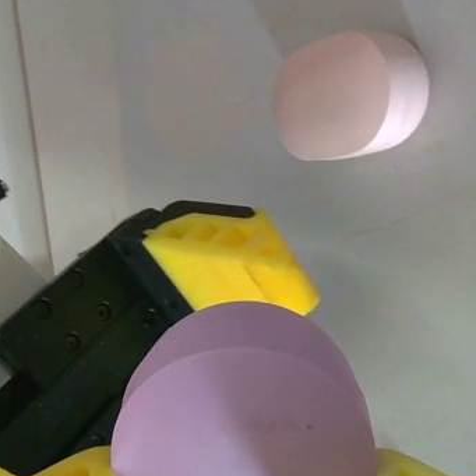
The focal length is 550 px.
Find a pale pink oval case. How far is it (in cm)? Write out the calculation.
Pixel: (244, 450)
Endpoints: (113, 462), (376, 462)
Size in the image = 376 - 113 = 263 px
Actual size ≈ 3.8 cm
Depth = focal length × actual size / size in the image = 550 × 3.8 / 263 = 7.9 cm
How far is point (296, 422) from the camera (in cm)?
7.7
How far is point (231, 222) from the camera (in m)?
0.18
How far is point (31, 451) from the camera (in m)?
0.17
